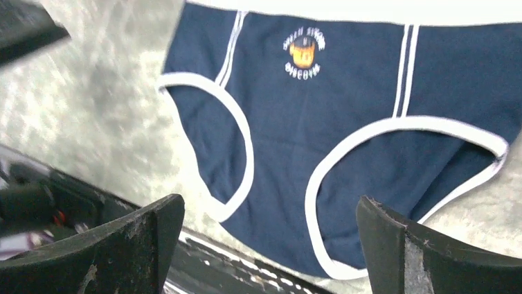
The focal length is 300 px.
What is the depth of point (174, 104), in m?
0.309
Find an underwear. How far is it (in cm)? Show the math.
Pixel: (348, 100)
Edges: (189, 139), (514, 139)
Size in the image = 514 - 189 = 325 px
Physical size ~ 26.5 cm
Distance = focal length * physical size / size in the image = 300 * 26.5 / 325 = 24.5 cm
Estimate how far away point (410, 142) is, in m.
0.210
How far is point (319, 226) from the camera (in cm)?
25.0
